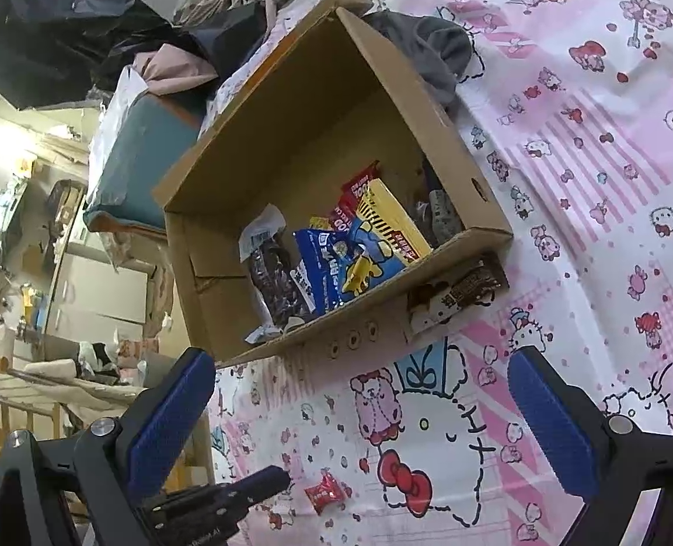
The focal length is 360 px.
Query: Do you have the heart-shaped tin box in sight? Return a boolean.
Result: False
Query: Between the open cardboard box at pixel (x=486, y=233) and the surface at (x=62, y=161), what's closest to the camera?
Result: open cardboard box at pixel (x=486, y=233)
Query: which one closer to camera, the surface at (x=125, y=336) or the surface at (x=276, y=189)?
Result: surface at (x=276, y=189)
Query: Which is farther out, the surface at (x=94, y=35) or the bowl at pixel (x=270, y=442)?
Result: Not in the image
